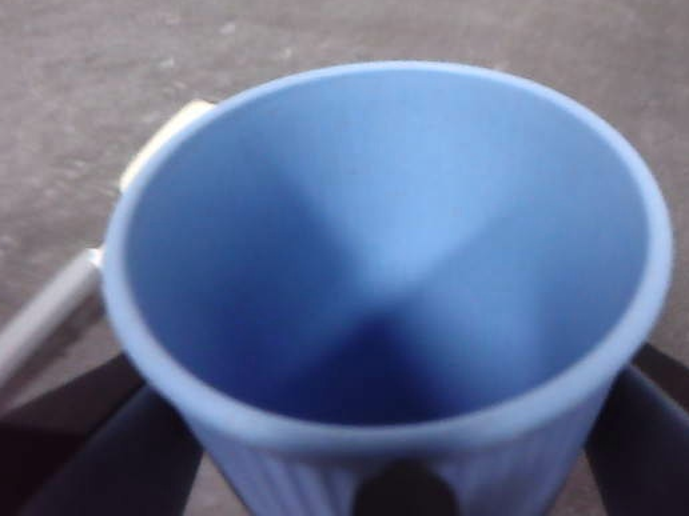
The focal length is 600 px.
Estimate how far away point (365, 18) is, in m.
0.56
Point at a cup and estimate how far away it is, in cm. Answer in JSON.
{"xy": [385, 264], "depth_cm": 14.0}
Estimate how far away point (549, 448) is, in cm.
7.0
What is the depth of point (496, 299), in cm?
13.2
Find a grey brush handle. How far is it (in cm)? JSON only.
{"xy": [26, 336], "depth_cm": 29.5}
